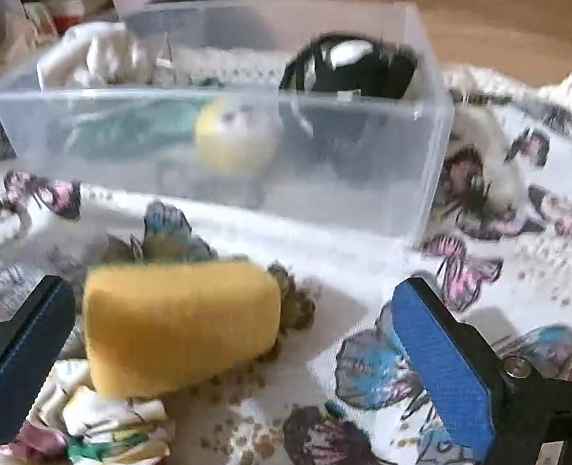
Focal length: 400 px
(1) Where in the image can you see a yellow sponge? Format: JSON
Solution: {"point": [178, 328]}
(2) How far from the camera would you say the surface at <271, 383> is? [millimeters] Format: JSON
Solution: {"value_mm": 144}
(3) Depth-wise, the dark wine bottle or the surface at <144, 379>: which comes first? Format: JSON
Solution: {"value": null}
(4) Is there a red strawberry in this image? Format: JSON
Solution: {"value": false}
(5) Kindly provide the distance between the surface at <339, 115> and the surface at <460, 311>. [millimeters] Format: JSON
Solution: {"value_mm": 98}
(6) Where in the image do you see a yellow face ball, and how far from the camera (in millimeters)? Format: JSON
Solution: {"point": [232, 133], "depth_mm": 170}
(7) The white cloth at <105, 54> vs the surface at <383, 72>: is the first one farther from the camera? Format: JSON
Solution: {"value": true}
